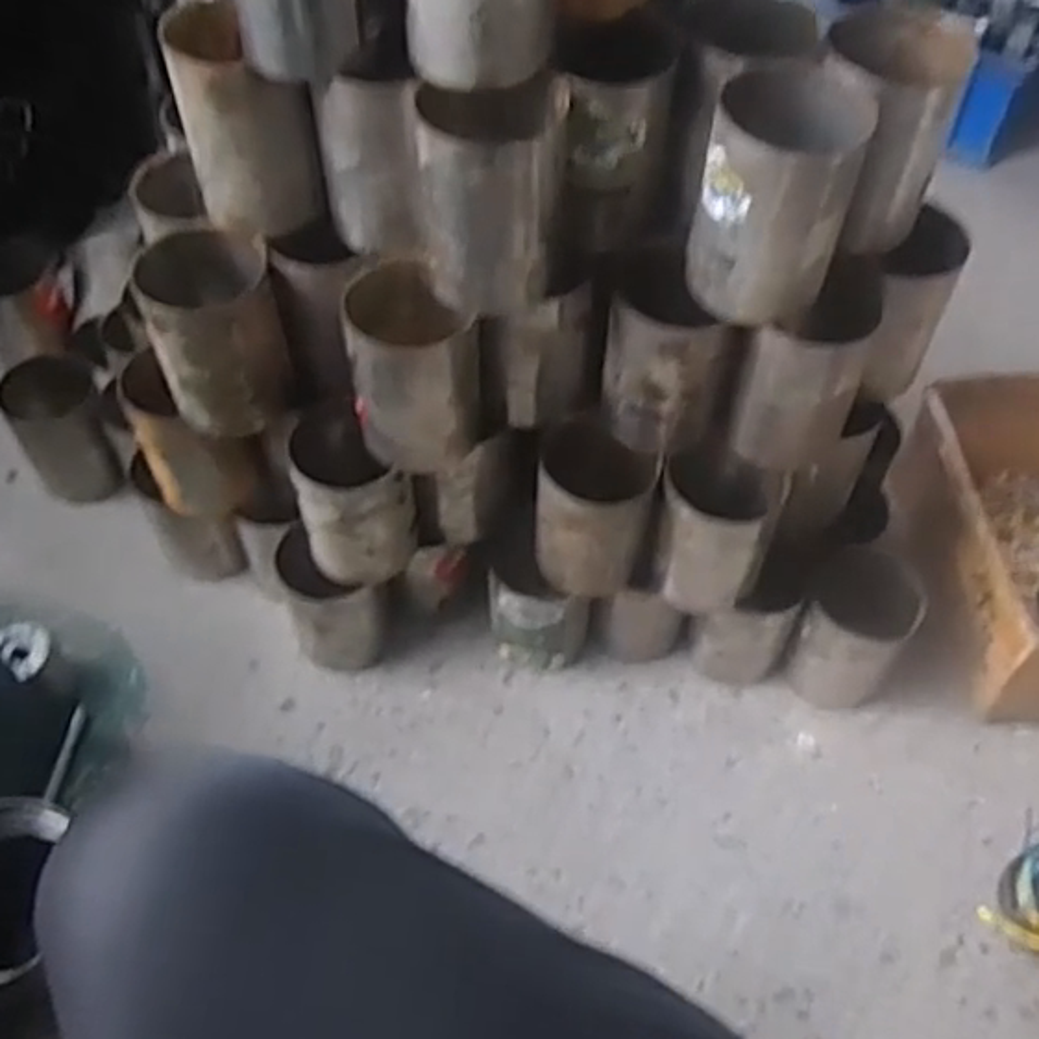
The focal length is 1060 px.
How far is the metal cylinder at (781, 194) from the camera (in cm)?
67.3
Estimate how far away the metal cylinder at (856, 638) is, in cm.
91.6
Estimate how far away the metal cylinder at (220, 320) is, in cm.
78.3
